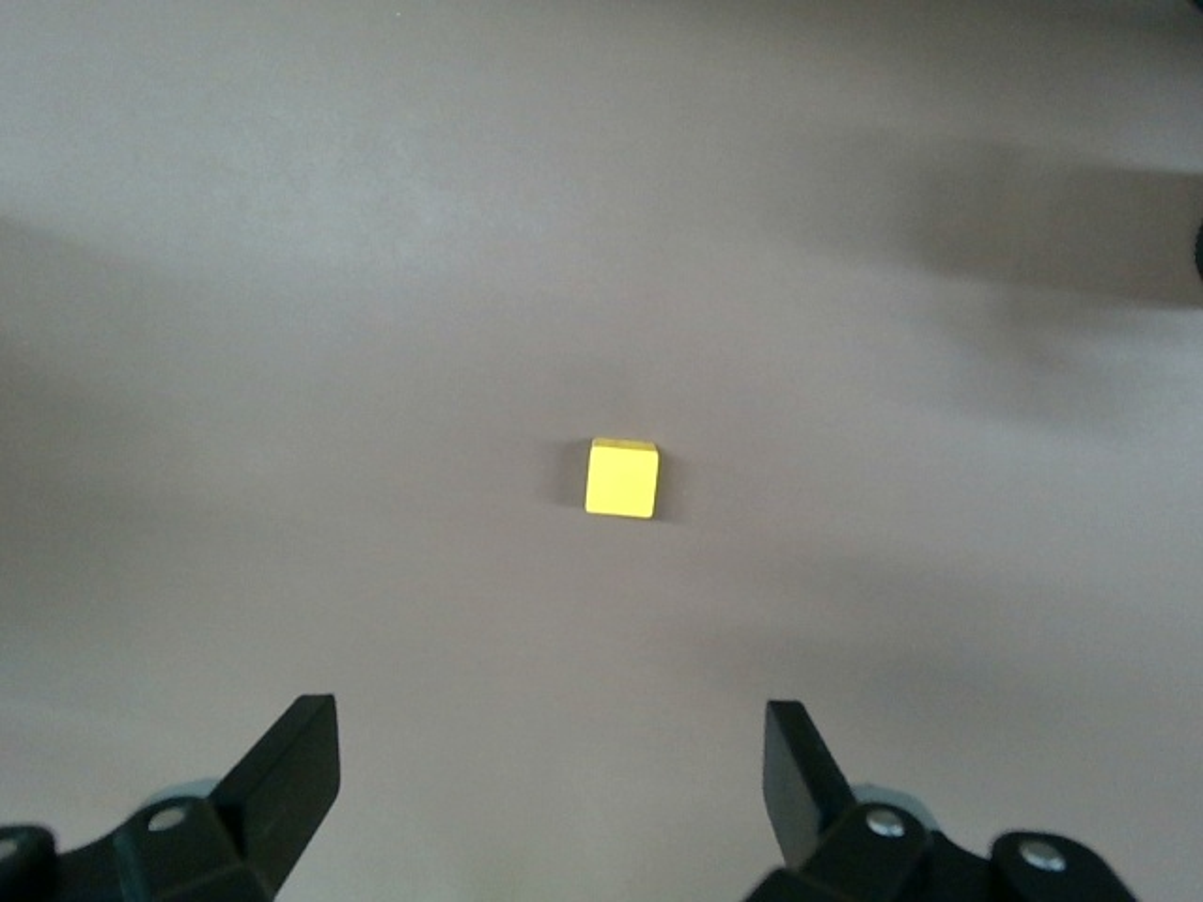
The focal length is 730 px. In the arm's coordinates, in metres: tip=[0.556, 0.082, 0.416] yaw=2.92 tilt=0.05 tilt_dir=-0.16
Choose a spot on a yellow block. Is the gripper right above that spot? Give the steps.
Yellow block: pixel (624, 468)
Where the gripper would land: (613, 474)
Gap right in the image ≈ 0.009 m
Gap up in the image ≈ 0.004 m
Image right, in the arm's axes = (cos(yaw), sin(yaw)) = (cos(2.92), sin(2.92)) = (-0.976, 0.220)
Image up, in the arm's axes = (-sin(yaw), cos(yaw)) = (-0.220, -0.976)
Move = gap right × image right + gap up × image up = 0.009 × (-0.976, 0.220) + 0.004 × (-0.220, -0.976) = (-0.010, -0.002) m
New position = tip + move = (0.556, 0.082) + (-0.010, -0.002) = (0.546, 0.080) m
Distance to move = √((-0.010)² + (-0.002)²) = 0.010 m
Lined up (within 0.02 m)? 0.010 < 0.02, so yes
